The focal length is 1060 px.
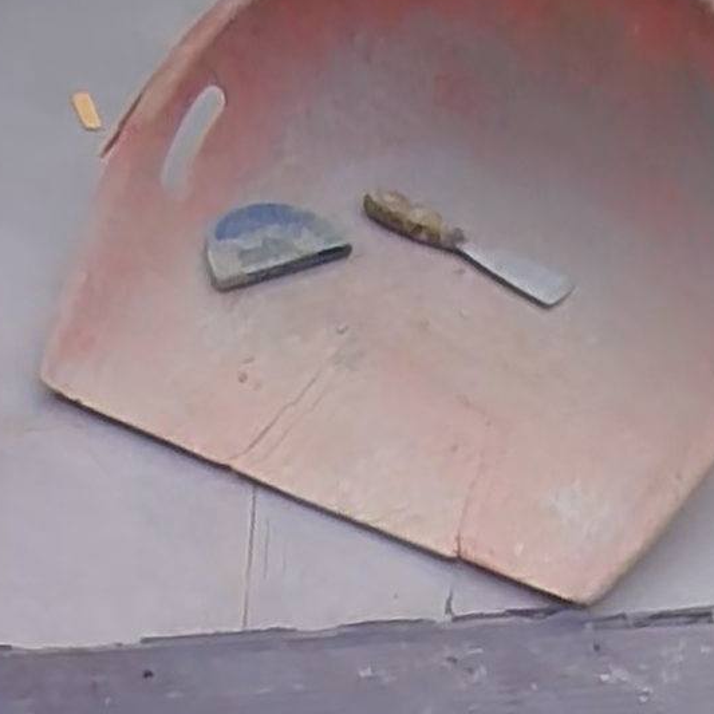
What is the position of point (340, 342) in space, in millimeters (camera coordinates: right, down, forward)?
(-10, -9, 688)

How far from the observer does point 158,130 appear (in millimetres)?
715

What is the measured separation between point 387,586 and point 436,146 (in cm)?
37.5

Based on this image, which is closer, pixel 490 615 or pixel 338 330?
pixel 490 615

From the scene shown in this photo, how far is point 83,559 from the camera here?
1.933ft

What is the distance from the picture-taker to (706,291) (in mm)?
651

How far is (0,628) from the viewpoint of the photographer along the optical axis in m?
0.557

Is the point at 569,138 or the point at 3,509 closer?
the point at 3,509

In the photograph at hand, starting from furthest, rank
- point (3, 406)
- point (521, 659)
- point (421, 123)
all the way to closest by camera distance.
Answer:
point (421, 123) > point (3, 406) > point (521, 659)

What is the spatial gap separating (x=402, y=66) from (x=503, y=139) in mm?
95

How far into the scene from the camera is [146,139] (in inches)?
28.42

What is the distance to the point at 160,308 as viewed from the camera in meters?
0.708

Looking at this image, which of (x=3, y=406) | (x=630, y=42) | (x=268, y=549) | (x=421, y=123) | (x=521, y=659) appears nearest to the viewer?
(x=521, y=659)

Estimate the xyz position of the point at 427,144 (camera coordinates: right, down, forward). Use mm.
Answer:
(54, -161, 805)

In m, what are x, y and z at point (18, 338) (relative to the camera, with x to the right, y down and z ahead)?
(-0.212, -0.012, 0.690)

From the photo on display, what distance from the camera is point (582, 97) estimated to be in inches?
31.13

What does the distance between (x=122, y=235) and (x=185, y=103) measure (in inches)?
3.81

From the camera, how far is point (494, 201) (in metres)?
0.781

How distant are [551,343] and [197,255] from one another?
24.5 cm

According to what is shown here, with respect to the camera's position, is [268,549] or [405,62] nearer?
[268,549]

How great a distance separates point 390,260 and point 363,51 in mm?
172

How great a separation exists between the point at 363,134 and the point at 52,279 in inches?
9.75

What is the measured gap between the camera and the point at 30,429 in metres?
0.657
